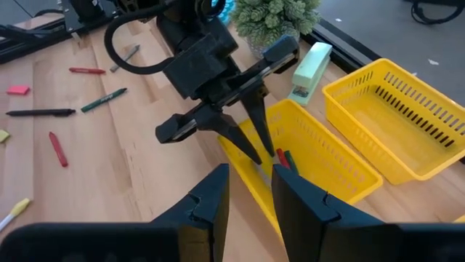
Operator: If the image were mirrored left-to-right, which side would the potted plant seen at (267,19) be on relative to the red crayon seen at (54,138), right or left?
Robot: left
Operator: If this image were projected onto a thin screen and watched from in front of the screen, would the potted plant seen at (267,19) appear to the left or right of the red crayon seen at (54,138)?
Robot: right
